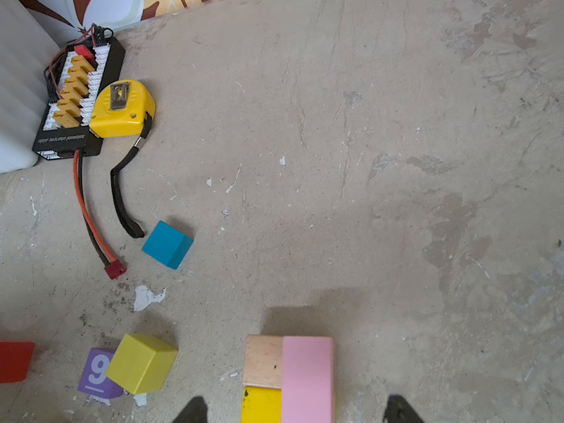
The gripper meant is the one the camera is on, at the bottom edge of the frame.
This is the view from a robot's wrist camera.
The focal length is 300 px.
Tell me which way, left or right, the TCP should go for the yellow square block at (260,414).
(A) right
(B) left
(B)
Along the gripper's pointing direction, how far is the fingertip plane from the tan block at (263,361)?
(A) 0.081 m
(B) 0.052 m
(A)
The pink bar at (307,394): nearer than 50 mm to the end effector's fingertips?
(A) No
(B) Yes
(A)
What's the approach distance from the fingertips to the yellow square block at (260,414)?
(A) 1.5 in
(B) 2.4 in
(B)
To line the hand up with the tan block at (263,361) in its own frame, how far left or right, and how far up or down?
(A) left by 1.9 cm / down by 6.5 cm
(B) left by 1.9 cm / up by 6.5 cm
(A)
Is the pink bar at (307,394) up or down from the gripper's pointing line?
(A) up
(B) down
(B)
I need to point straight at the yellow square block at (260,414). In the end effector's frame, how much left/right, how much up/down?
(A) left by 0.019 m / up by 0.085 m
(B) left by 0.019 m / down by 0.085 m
(B)
